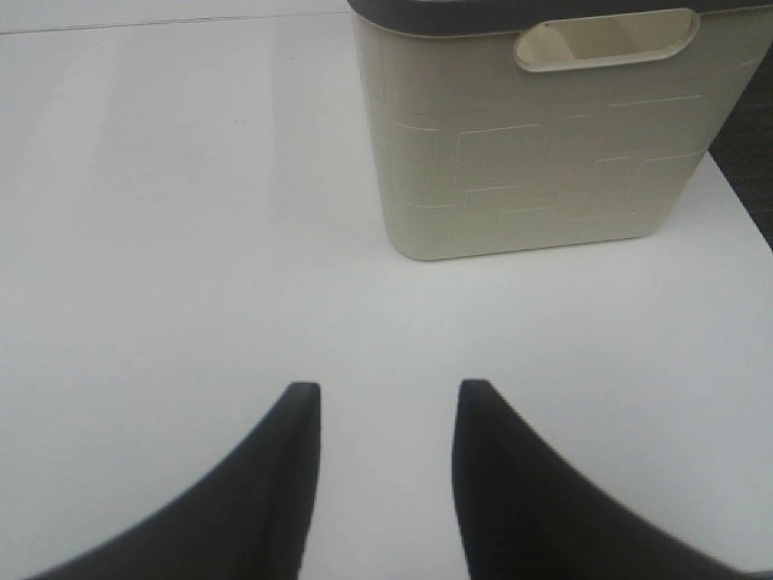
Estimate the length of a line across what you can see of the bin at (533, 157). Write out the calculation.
Physical span ≈ 20.5 cm
Edges: (370, 130), (719, 130)
Apparent span = 719 − 370 = 349 px
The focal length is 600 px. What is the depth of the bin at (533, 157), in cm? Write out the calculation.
Depth = focal length × physical span ÷ apparent span = 600 × 20.5 ÷ 349 = 35.2 cm
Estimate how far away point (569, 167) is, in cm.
37.1
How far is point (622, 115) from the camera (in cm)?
33.9
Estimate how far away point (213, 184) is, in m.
0.500
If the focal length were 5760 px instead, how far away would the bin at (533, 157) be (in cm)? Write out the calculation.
Depth = focal length × physical span ÷ apparent span = 5760 × 20.5 ÷ 349 = 338.3 cm
